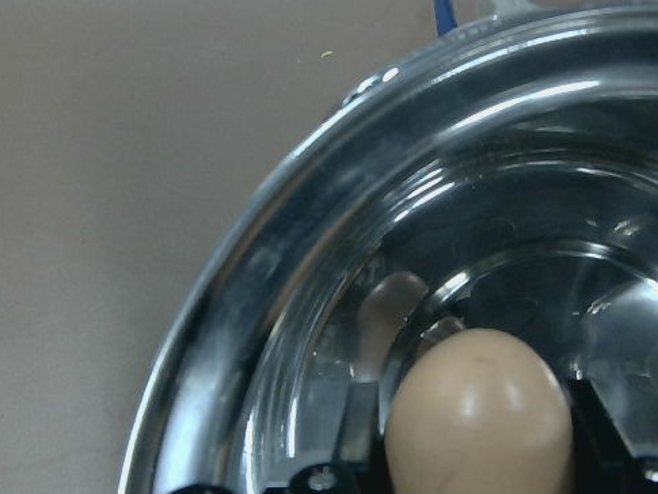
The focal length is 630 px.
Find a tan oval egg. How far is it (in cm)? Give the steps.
Pixel: (478, 440)
Edges: (387, 424), (570, 424)
Apparent size = 570 - 387 = 183 px
Physical size ≈ 3.9 cm
Depth = focal length * physical size / apparent size = 630 * 3.9 / 183 = 13.4 cm
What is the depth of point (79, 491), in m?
0.244
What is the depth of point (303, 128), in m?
0.265
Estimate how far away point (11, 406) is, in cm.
24.5
